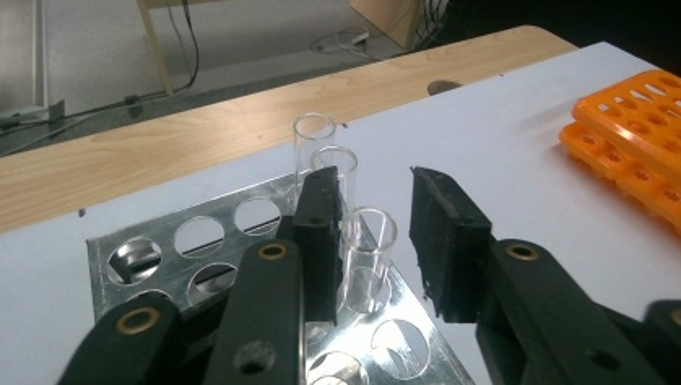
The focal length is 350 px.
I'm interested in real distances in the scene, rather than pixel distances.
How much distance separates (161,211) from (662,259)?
0.336m

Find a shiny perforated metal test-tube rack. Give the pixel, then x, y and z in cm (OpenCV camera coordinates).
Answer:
(160,247), at (-6.8, 2.1, 13.2)

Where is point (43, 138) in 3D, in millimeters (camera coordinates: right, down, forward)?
(-1022, -184, 1199)

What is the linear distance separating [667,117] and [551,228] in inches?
4.99

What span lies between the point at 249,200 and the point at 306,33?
187.9cm

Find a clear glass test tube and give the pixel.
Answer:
[366, 259]

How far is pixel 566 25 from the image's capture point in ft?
3.489

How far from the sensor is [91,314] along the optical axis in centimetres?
18.6

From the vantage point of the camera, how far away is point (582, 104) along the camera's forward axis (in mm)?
268

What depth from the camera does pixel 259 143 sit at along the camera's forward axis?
309 millimetres

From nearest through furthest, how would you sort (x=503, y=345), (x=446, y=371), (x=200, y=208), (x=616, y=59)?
(x=503, y=345)
(x=446, y=371)
(x=200, y=208)
(x=616, y=59)

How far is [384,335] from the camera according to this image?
4.62 inches

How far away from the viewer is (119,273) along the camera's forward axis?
0.409 feet

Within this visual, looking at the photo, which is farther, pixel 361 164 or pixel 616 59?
pixel 616 59

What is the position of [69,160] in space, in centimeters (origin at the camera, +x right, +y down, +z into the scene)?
(-21.8, -2.6, 28.0)

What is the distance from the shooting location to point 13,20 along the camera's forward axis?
1714mm

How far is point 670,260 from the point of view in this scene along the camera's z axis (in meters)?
0.237

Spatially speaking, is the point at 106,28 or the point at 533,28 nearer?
the point at 533,28

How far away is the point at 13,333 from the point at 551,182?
0.356 m
